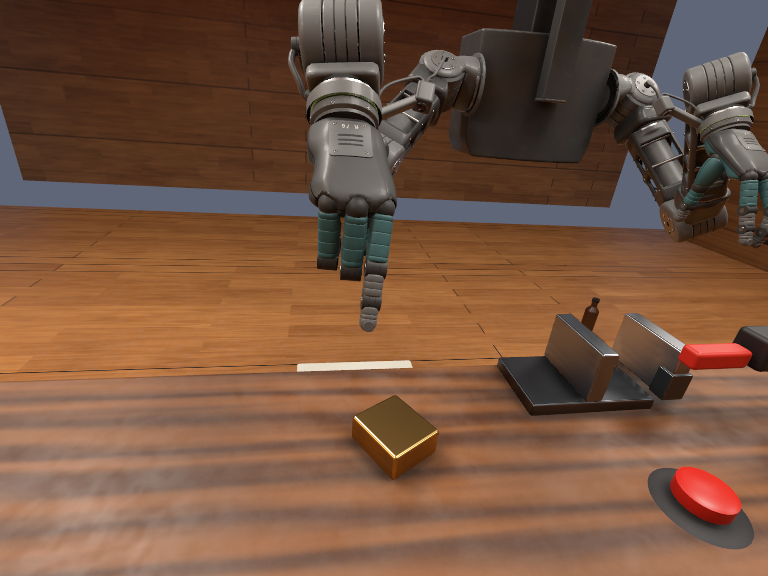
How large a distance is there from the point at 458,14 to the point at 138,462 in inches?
232.84

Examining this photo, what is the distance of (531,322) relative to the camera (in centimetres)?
265.6

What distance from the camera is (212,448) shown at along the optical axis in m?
0.51

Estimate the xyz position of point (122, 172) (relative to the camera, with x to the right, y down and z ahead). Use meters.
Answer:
(-3.390, -1.497, 5.117)

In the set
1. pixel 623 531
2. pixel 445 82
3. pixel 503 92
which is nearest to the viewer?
pixel 623 531

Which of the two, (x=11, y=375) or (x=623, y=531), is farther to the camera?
(x=11, y=375)

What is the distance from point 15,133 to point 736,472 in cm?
681.0

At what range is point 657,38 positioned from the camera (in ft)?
17.97

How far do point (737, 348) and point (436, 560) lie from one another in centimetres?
49.1

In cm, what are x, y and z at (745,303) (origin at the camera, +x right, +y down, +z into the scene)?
(298.9, 12.8, 326.4)

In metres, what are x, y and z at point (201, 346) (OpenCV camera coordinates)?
(-0.973, 0.312, 2.105)

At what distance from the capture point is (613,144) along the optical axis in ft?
19.82

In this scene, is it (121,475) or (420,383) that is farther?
(420,383)

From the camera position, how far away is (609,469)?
0.53m

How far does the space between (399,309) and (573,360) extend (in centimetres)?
202.7

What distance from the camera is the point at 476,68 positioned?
2.783ft

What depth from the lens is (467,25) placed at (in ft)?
16.52

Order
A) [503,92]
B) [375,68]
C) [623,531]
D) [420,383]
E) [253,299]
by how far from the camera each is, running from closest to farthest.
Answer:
[375,68] < [623,531] < [420,383] < [503,92] < [253,299]

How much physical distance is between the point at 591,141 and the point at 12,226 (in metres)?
7.08

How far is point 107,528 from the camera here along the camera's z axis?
409mm

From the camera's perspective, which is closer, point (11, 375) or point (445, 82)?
point (445, 82)

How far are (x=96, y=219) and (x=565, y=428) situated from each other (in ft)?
14.93

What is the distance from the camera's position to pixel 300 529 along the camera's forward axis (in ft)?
1.39
